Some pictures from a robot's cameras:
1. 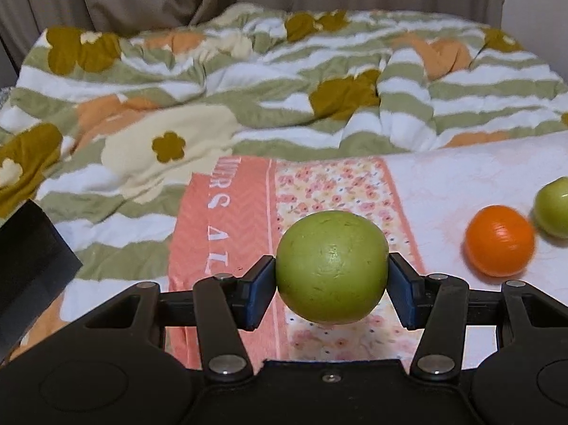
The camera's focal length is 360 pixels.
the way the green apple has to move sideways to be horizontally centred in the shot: left.
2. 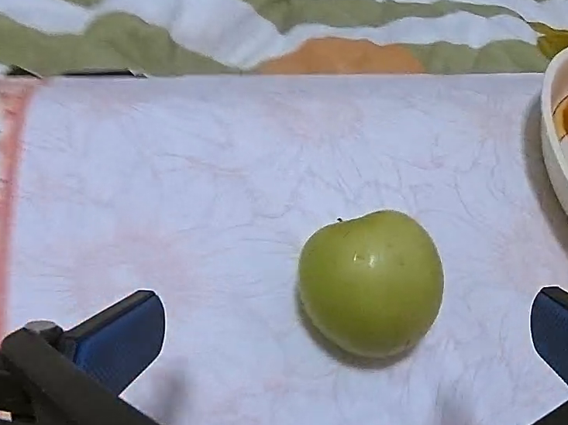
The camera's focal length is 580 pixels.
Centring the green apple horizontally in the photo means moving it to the left.
